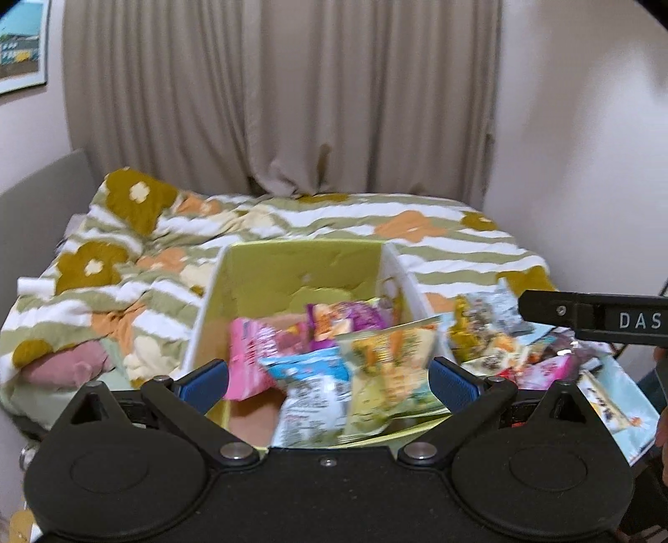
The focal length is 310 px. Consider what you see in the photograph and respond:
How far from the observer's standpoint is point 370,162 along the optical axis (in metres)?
1.467

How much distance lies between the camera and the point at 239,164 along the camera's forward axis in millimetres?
1340

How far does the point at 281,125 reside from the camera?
3.978 ft

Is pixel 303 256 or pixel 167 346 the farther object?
pixel 167 346

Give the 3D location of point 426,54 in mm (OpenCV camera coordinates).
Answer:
(453, -1092, 1086)

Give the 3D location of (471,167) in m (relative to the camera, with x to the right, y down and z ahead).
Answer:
(0.764, -0.652, 1.447)

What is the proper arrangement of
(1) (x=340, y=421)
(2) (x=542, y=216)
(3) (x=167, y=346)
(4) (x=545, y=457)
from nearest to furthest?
(4) (x=545, y=457) < (1) (x=340, y=421) < (3) (x=167, y=346) < (2) (x=542, y=216)

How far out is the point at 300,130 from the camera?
4.065 feet

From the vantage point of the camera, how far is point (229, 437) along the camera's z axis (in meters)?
0.065

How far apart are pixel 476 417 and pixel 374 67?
1.520 meters

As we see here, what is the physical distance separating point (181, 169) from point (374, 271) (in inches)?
50.34

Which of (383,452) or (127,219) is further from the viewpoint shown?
(127,219)

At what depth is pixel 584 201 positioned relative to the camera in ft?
2.726

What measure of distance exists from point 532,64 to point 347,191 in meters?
1.138

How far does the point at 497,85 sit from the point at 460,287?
3.862 ft

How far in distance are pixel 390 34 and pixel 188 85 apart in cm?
93.6

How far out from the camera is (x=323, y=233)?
3.611 ft

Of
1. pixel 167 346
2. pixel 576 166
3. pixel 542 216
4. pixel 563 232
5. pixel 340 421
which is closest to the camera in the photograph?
pixel 340 421

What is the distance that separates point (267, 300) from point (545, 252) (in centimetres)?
121.2

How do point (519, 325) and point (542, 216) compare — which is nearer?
point (519, 325)

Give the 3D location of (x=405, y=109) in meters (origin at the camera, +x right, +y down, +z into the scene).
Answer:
(0.367, -0.862, 1.283)

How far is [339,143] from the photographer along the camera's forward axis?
130.2 centimetres

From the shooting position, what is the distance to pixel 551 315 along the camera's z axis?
4.19 inches
